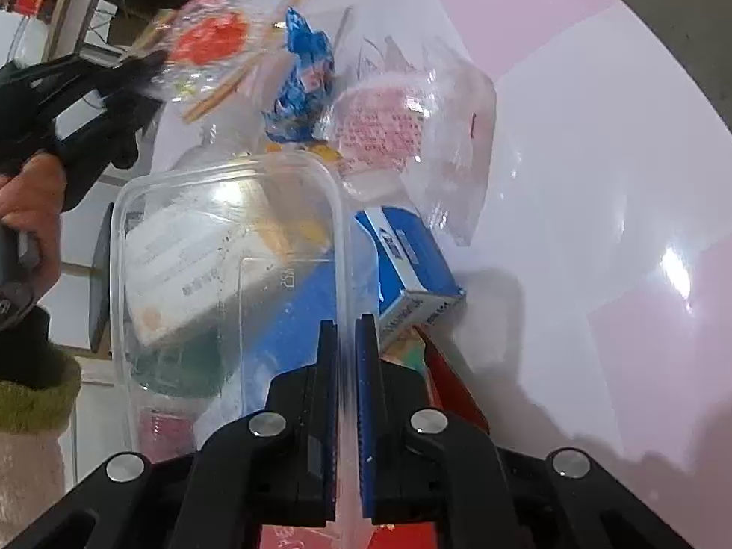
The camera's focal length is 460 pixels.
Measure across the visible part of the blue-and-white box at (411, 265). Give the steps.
Actual span ≈ 4.8 cm
Endpoints: (401, 208), (423, 324)
Apparent span = √((423 − 401)² + (324 − 208)²) = 118 px
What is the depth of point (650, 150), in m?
0.124
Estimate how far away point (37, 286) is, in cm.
23.4
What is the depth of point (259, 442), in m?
0.072
